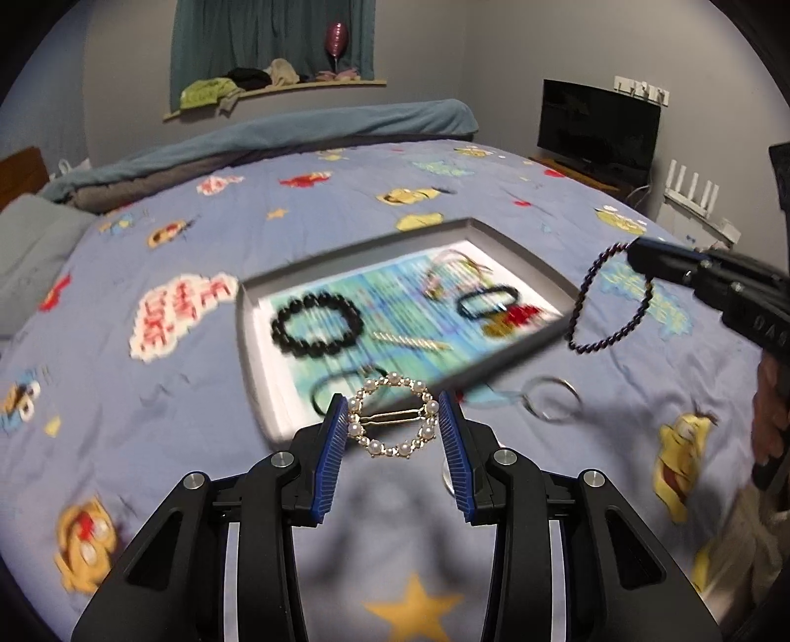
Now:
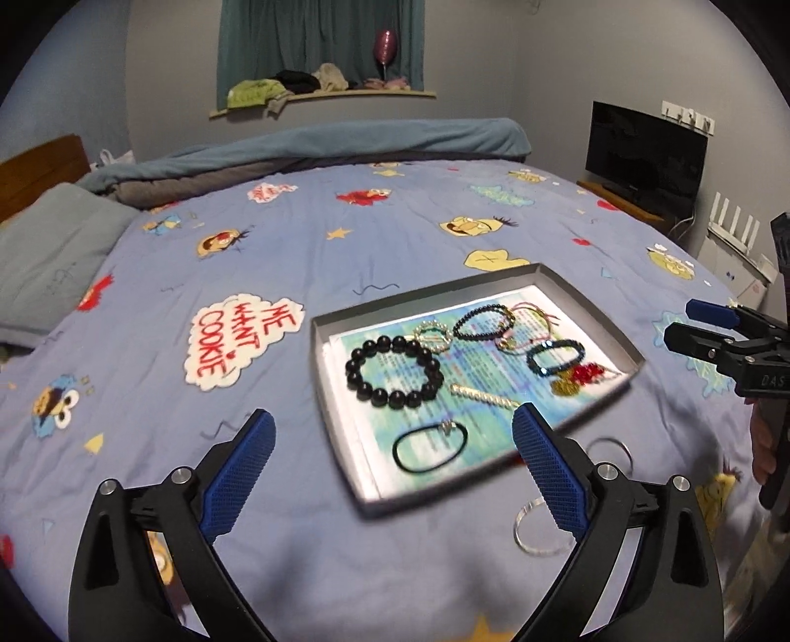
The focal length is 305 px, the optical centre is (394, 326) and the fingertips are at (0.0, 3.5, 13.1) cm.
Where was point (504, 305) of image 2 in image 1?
[434, 258]
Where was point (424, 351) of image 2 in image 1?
[347, 303]
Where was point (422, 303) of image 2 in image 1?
[349, 261]
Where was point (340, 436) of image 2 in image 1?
[259, 386]
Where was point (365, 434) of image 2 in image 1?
[285, 383]
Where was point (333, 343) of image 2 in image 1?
[261, 305]
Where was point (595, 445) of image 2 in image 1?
[535, 386]
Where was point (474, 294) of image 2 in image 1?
[403, 250]
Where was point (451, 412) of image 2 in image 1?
[372, 357]
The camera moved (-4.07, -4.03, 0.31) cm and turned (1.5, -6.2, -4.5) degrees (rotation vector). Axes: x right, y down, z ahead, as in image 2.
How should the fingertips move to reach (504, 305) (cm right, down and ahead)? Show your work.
Same point in image 1: (434, 258)
Lens distortion: small
Without the rotation = (434, 258) rotated by (-1.5, 6.2, 4.5) degrees = (473, 270)
Disparity in y = 270 - 305 = -35 px
Pixels from centre = 270 - 326 = -56 px
Depth = (focal length × move down - pixels from centre × move ahead) / disparity = (305 × (-4.03) - (-56) × 0.31) / (-35) = (-1229.15 - (-17.36)) / (-35) = -1211.79 / (-35) = 34.6 cm
Right of the camera ≈ 13.1 cm
Down from the camera ≈ -2.5 cm
From the fingertips = (right, down, depth) - fingertips = (13.1, -2.5, 34.6) - (0.0, 3.5, 13.1) = (13.1, -6.0, 21.5) cm
Between the fingers? no
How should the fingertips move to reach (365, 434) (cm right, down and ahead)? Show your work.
Same point in image 1: (285, 383)
Lens distortion: small
Without the rotation = (285, 383) rotated by (-1.5, 6.2, 4.5) degrees = (316, 382)
Disparity in y = 382 - 434 = -52 px
Pixels from centre = 382 - 326 = 56 px
Depth = (focal length × move down - pixels from centre × move ahead) / disparity = (305 × (-4.03) - 56 × 0.31) / (-52) = (-1229.15 - 17.36) / (-52) = -1246.51 / (-52) = 24.0 cm
Right of the camera ≈ -2.4 cm
Down from the camera ≈ 8.9 cm
From the fingertips = (right, down, depth) - fingertips = (-2.4, 8.9, 24.0) - (0.0, 3.5, 13.1) = (-2.4, 5.4, 10.9) cm
Between the fingers? no
